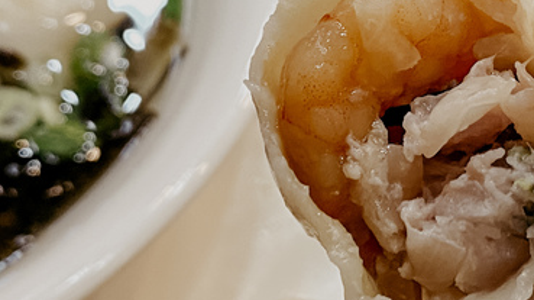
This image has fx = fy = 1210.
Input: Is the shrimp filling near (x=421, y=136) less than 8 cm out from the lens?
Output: no
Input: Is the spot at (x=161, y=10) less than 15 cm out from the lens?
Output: no
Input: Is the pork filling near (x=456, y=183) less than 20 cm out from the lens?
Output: yes
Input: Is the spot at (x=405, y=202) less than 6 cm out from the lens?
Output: no
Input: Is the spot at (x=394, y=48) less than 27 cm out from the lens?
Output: yes
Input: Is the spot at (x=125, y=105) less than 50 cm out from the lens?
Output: yes
